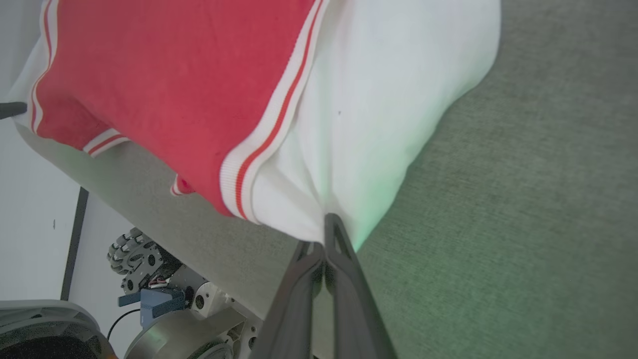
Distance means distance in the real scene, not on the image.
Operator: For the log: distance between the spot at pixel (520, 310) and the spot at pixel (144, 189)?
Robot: A straight line from the spot at pixel (520, 310) to the spot at pixel (144, 189) would be 0.309 metres long.
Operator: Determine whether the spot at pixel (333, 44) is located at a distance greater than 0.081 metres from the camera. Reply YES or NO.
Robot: YES
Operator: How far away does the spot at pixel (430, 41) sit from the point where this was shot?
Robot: Judging by eye, the spot at pixel (430, 41) is 0.112 metres from the camera.
